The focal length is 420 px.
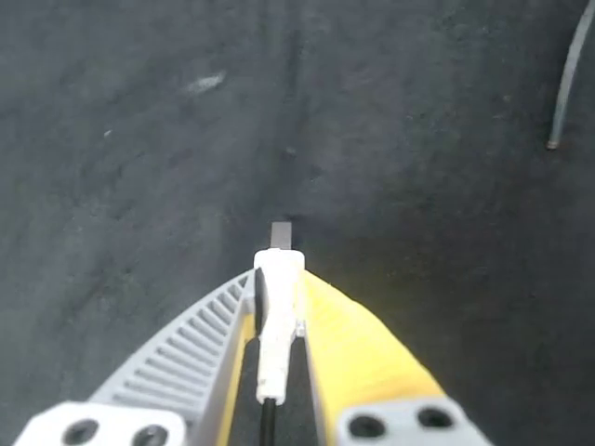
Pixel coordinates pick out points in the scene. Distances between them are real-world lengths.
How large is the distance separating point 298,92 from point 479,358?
106 mm

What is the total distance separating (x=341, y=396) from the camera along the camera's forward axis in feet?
0.268

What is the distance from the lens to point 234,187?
0.136m

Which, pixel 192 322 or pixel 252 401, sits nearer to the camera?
pixel 192 322

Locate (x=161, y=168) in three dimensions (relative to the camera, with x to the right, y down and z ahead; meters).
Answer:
(-0.040, -0.016, 0.135)

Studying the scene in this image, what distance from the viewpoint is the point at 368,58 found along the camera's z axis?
0.130m

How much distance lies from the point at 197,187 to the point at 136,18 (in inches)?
2.14

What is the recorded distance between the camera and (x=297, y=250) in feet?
0.453

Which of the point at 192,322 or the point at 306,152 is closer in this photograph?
the point at 192,322

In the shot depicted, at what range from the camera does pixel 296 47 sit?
13.0cm

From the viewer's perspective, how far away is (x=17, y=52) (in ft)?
0.431

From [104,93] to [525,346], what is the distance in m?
0.160

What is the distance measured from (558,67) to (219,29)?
104mm

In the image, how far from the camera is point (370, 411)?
75 mm

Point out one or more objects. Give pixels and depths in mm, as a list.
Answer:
- plug (276,344): 124 mm

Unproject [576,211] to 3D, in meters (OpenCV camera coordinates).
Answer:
(0.093, -0.002, 0.136)

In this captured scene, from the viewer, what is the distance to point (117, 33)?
5.13 inches
